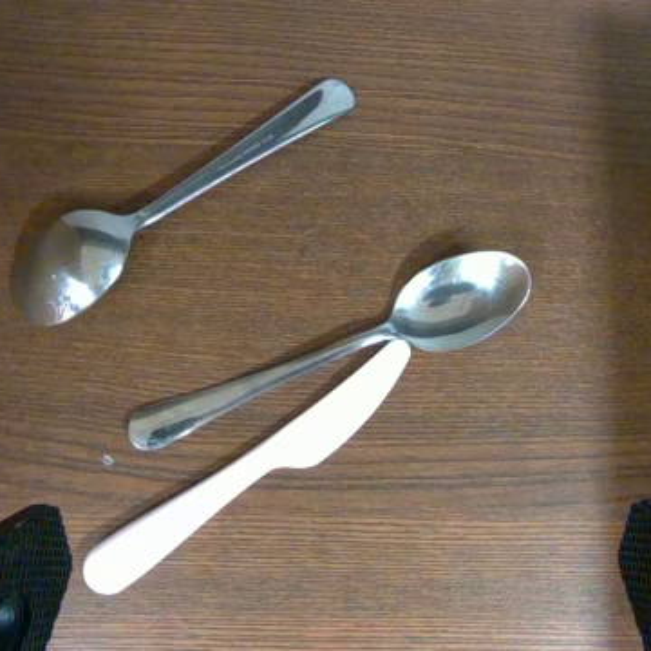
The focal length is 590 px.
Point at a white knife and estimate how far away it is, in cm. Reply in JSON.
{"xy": [123, 557], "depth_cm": 25.8}
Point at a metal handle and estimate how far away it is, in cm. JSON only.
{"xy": [324, 102], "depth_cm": 28.7}
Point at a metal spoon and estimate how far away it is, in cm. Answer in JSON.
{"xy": [465, 295], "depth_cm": 27.6}
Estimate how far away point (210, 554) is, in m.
0.262
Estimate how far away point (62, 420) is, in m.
0.265
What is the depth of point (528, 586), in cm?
26.8
